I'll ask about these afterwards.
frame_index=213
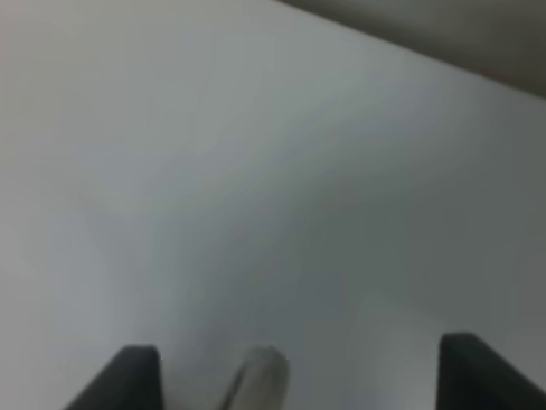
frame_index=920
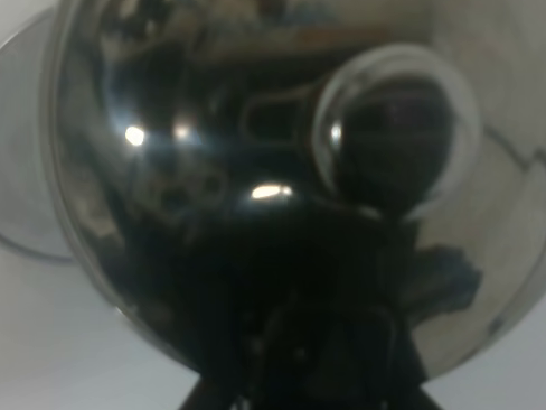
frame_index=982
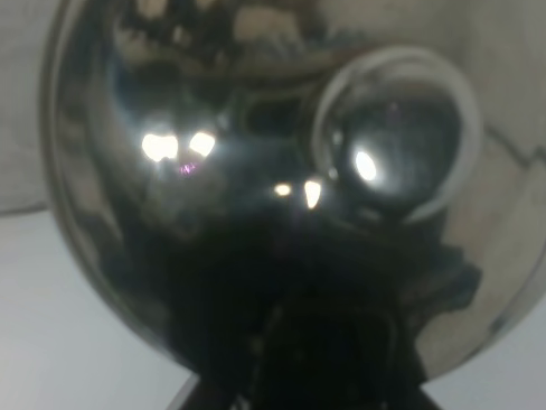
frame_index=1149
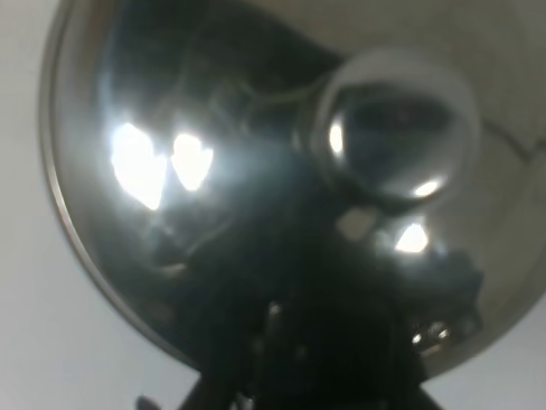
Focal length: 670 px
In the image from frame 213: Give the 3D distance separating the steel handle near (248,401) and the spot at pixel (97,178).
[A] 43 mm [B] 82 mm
[B]
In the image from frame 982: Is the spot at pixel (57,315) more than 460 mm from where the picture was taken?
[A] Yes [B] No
[B]
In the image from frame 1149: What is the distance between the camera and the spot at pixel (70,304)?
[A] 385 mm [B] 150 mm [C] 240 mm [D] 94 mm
[C]
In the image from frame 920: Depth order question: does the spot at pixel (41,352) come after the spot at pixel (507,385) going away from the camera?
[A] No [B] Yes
[A]
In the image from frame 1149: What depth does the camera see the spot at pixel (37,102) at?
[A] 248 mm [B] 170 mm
[A]
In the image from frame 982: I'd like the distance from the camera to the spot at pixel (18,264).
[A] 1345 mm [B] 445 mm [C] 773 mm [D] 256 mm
[D]
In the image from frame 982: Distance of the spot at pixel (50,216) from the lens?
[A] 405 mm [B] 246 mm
[B]
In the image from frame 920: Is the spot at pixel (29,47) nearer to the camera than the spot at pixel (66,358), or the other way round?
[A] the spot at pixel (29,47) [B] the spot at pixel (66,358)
[A]
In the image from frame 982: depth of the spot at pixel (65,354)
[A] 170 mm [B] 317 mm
[B]
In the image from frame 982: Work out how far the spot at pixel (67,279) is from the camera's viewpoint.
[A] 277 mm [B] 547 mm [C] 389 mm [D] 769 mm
[A]
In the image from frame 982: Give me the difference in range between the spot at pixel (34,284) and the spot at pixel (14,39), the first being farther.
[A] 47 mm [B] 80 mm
[B]
